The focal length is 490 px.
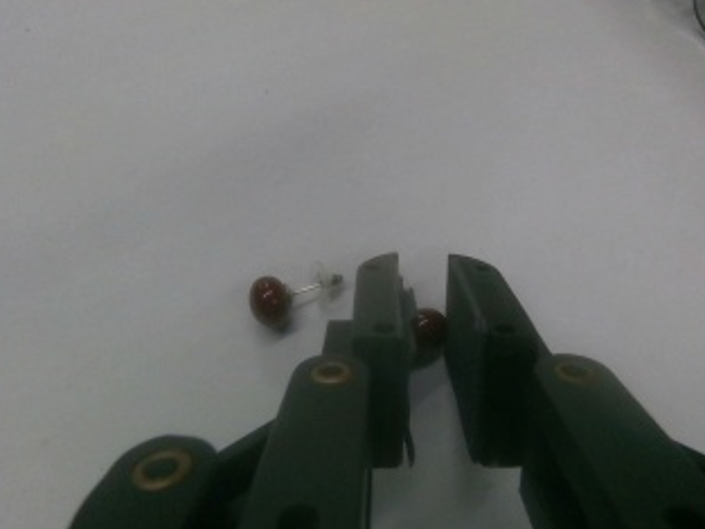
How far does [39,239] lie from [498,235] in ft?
0.382

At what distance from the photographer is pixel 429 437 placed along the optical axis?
10.3 cm

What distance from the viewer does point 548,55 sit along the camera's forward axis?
147mm

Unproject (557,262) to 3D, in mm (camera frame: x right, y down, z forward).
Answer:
(51, -1, 119)

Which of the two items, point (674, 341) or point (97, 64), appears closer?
point (674, 341)

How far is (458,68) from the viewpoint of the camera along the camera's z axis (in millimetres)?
146

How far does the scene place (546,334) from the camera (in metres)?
0.111

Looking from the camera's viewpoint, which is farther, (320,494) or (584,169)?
(584,169)

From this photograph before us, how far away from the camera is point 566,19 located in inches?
6.06

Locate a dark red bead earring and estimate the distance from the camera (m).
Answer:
(429,325), 0.093 m

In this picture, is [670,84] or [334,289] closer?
[334,289]

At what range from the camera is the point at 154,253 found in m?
0.124

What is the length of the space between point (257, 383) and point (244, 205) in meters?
0.047

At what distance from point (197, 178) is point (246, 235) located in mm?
23

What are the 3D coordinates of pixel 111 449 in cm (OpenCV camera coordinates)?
(-5.1, 3.9, 10.5)

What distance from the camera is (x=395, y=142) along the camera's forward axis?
136 millimetres

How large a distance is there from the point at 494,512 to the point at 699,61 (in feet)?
0.475

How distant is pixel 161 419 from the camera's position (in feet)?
0.350
